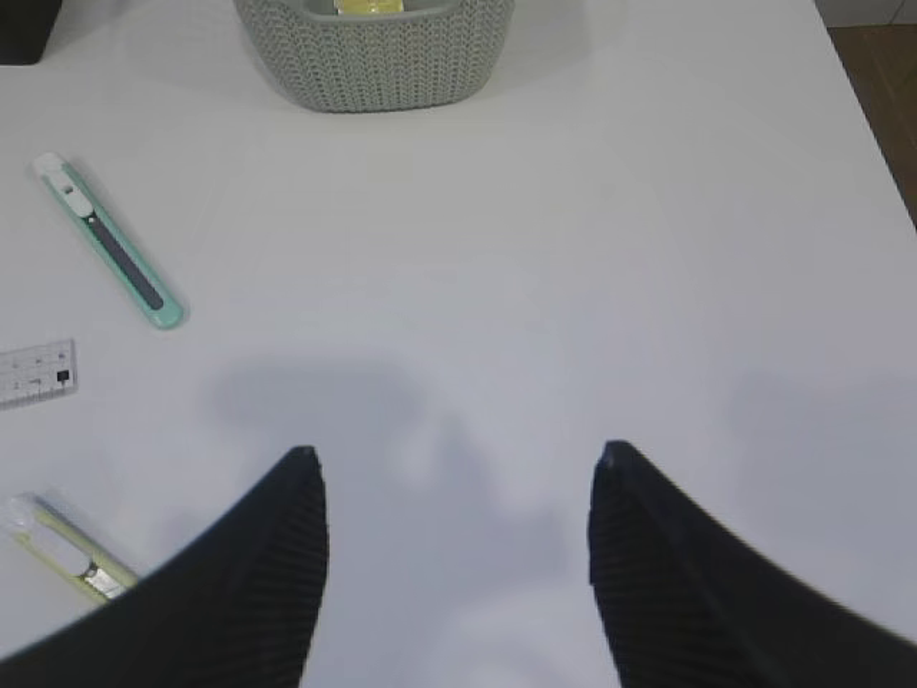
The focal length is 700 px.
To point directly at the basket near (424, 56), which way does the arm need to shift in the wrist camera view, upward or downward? Move up in the image.
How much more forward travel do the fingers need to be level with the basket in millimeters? Close to 284mm.
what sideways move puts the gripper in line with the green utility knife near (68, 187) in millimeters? About 195mm left.
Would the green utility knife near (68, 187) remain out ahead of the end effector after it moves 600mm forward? no
